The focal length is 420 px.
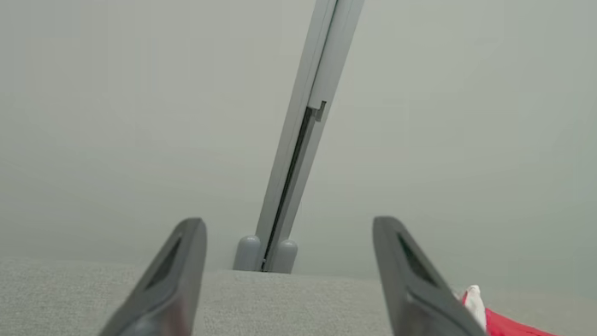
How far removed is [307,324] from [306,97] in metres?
0.41

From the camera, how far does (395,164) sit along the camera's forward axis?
763 mm

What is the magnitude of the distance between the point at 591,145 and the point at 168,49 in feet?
2.74

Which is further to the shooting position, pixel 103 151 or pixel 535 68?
pixel 535 68

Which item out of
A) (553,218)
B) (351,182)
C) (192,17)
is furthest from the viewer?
(553,218)

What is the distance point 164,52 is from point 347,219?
42.3 cm

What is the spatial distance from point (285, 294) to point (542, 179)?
0.70 meters

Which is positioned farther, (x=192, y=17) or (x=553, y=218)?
(x=553, y=218)

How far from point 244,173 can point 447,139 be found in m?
0.37

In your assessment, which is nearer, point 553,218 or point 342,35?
point 342,35

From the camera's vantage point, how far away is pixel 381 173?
76.4cm

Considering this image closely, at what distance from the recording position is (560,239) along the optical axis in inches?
37.26

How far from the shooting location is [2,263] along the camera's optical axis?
1.140 ft

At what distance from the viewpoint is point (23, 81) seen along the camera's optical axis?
563 mm

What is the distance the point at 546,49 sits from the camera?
29.49 inches

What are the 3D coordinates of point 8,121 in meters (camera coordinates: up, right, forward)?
(0.064, -0.398, 0.576)

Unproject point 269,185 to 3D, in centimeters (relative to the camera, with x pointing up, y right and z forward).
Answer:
(-3.1, -4.8, 71.9)

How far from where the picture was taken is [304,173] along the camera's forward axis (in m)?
0.73

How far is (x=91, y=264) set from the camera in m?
0.38

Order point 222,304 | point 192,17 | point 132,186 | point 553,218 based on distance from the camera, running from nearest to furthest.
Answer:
1. point 222,304
2. point 192,17
3. point 132,186
4. point 553,218

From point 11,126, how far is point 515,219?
3.046ft

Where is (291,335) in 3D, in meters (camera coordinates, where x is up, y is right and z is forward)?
(-0.138, -0.006, 0.336)

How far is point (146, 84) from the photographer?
1.985 feet
